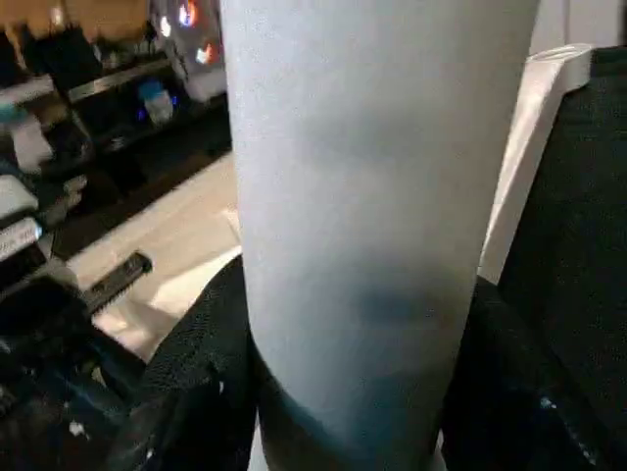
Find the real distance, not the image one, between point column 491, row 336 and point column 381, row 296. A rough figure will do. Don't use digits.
three centimetres

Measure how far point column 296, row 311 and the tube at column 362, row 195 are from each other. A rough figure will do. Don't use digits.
two centimetres

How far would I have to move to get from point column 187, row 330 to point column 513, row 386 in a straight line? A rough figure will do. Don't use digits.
six centimetres

